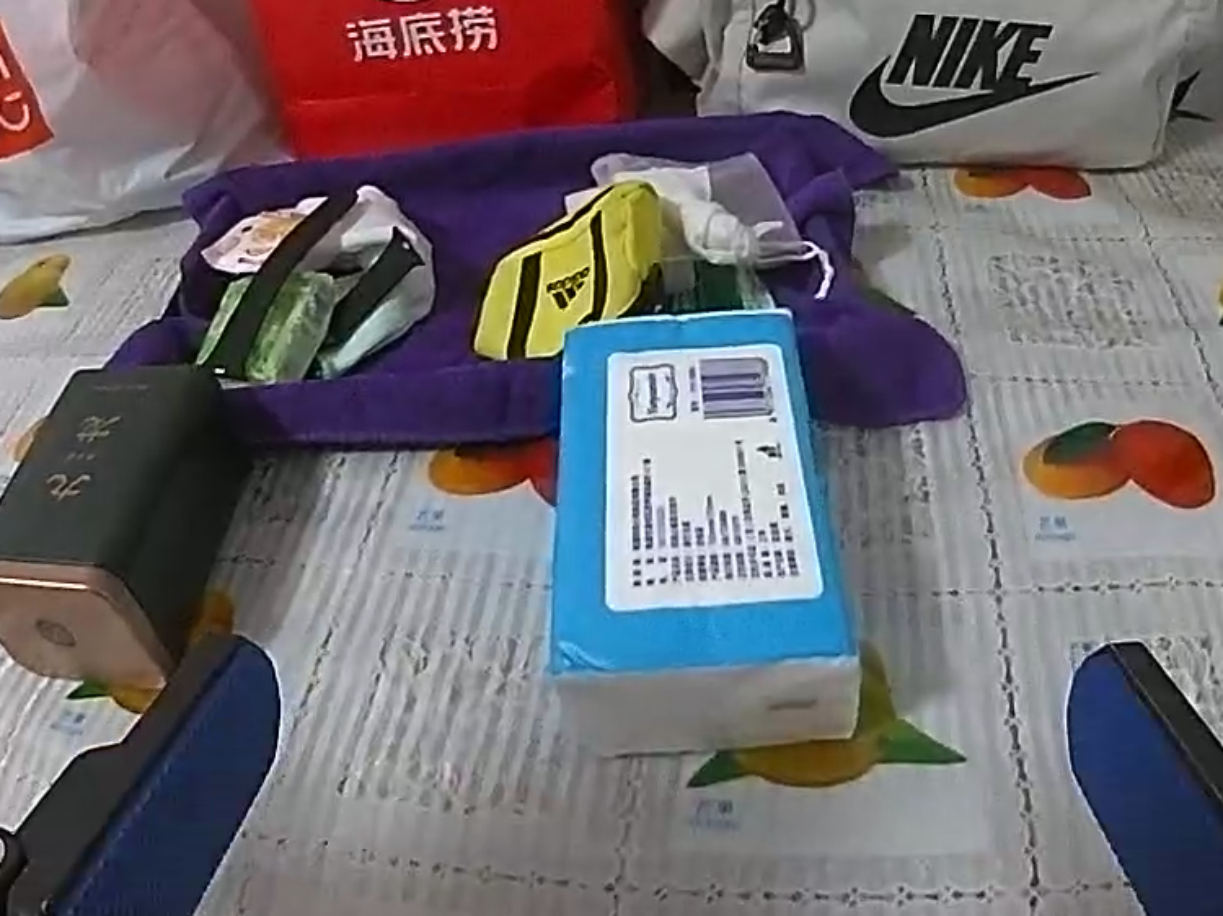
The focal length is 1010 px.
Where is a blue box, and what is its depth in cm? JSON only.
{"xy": [703, 623], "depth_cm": 28.2}
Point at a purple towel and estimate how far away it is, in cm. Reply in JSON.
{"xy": [876, 357], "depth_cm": 41.1}
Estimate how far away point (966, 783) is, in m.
0.289
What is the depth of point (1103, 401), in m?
0.418
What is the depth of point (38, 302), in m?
0.541
